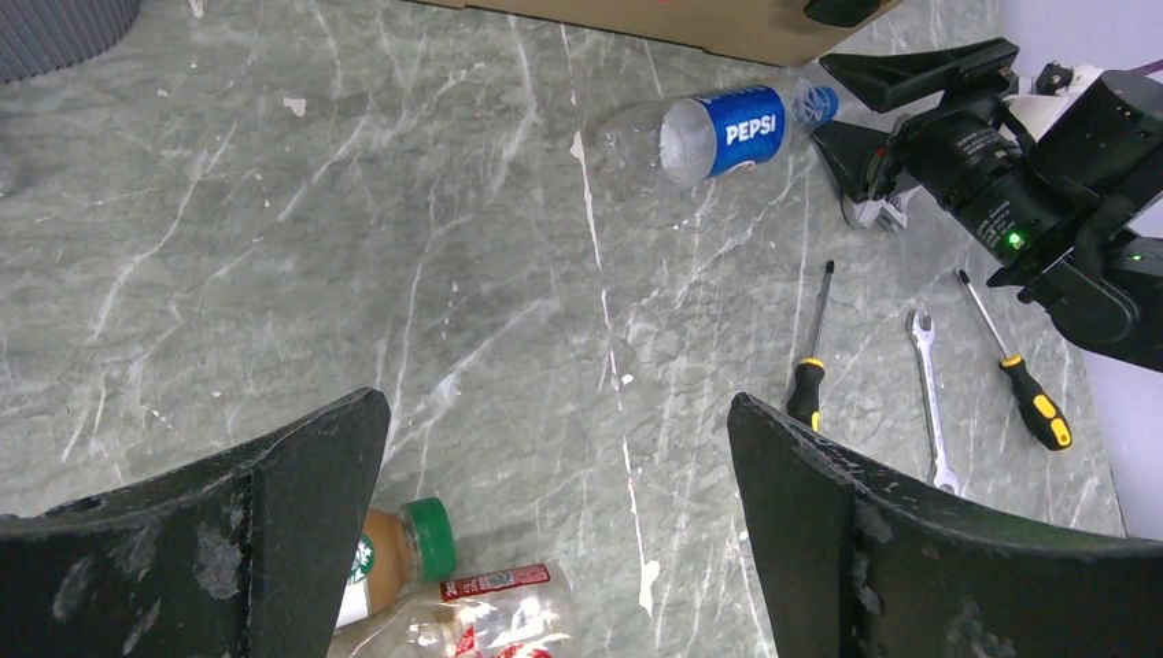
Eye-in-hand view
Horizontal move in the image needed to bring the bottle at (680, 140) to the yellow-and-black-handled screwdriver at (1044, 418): right.
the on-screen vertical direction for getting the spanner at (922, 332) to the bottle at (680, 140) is up
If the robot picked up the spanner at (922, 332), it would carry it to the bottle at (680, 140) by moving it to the left in the frame.
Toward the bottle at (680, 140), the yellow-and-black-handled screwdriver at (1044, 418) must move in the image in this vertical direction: up.
